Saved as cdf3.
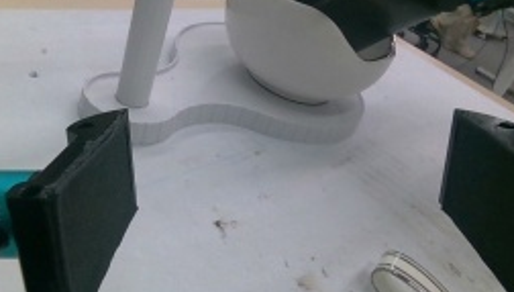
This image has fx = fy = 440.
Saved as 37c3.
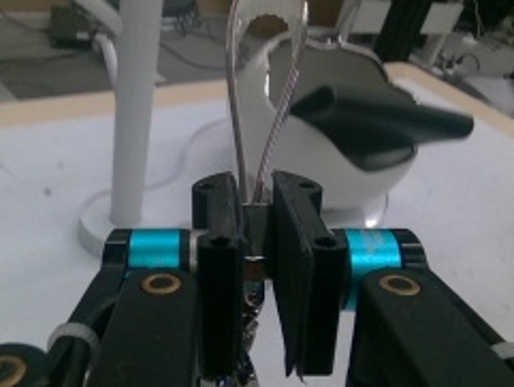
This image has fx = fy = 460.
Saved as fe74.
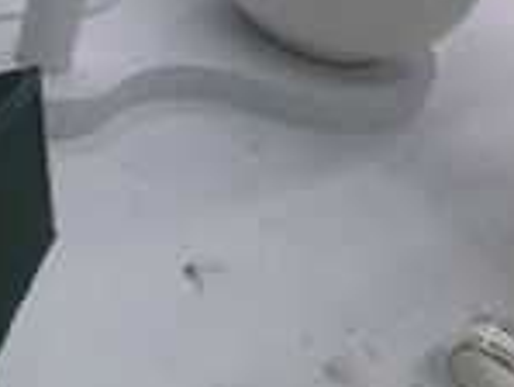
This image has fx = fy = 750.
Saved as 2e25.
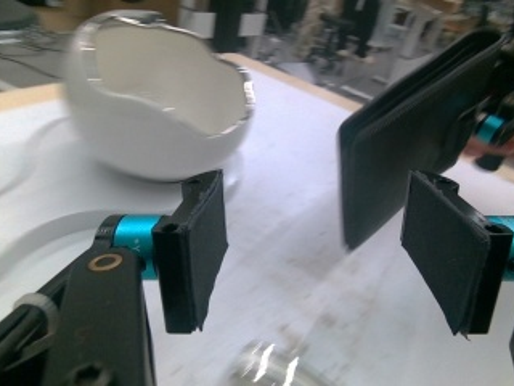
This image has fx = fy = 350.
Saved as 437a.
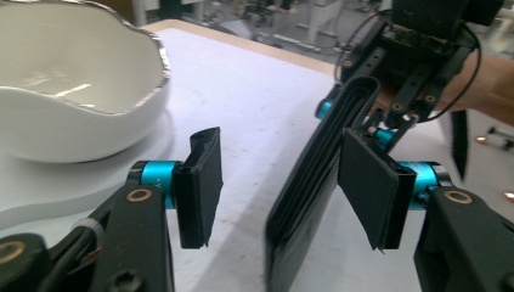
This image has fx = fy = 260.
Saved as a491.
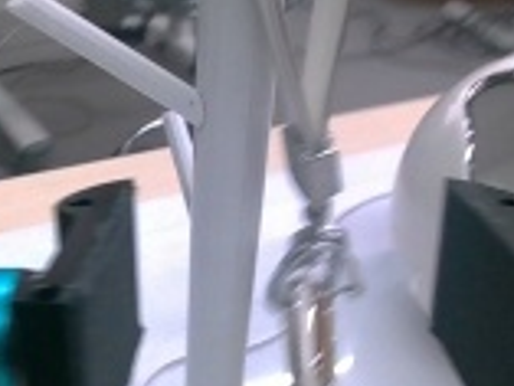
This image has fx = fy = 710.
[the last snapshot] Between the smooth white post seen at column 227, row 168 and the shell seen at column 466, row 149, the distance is 0.10 m.
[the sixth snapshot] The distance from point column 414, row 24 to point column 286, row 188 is 2.21 m.
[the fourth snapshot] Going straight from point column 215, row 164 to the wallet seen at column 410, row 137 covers 0.14 m.
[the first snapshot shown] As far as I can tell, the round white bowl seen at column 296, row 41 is 0.29 m from the camera.
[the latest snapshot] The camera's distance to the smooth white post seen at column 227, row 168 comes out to 0.19 m.
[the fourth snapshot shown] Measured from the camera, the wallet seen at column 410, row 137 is 0.18 m away.
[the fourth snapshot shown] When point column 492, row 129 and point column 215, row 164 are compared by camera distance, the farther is point column 215, row 164.
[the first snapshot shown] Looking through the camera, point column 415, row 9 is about 0.29 m away.
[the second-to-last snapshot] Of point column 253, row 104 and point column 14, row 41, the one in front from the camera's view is point column 14, row 41.
